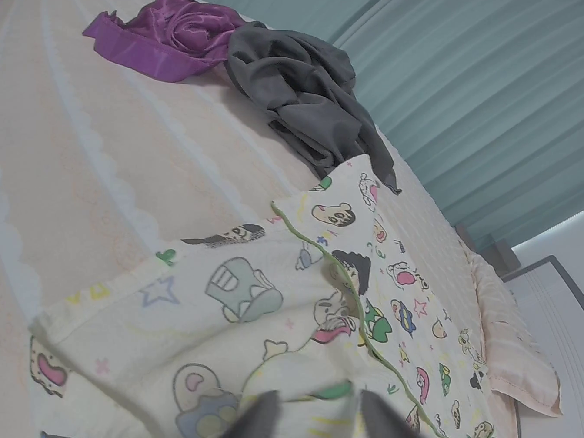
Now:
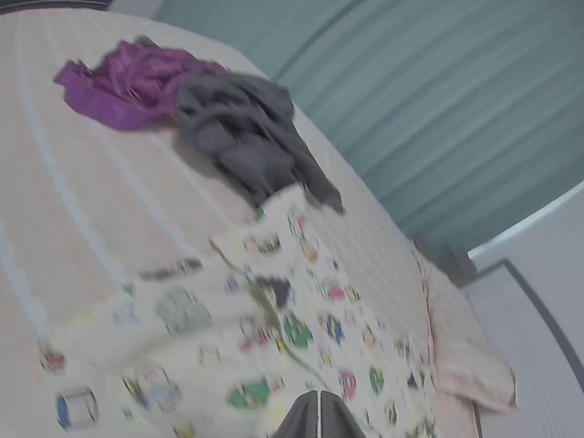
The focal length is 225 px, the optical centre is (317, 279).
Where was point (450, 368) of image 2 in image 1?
[502, 367]
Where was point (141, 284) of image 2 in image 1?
[184, 248]
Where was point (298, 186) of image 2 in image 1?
[365, 154]
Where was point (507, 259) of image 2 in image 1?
[553, 255]
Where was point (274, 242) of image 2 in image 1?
[347, 213]
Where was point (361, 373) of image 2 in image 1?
[432, 371]
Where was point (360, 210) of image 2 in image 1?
[412, 192]
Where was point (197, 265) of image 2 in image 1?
[258, 231]
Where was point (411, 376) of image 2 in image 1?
[474, 375]
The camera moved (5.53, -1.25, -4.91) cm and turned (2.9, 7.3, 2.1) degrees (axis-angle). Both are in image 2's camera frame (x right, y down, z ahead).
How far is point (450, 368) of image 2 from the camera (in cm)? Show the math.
Same point in image 1: (502, 367)
Lens distortion: too large to triangulate
Estimated depth ≈ 55.7 cm
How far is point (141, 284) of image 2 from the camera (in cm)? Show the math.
Same point in image 1: (184, 248)
Lens distortion: too large to triangulate
Estimated depth ≈ 16.2 cm
